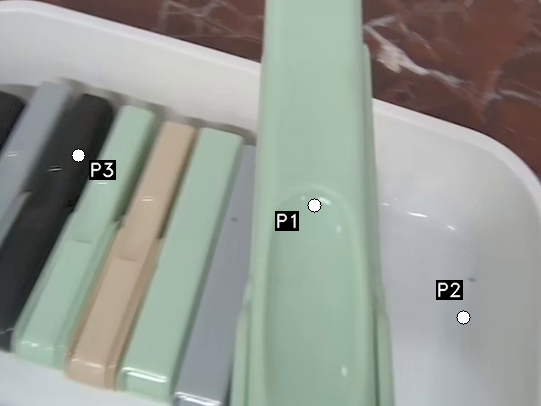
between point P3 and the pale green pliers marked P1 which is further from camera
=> Point P3
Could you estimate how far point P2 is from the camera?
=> 27.2cm
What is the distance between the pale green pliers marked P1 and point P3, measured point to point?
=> 23.8cm
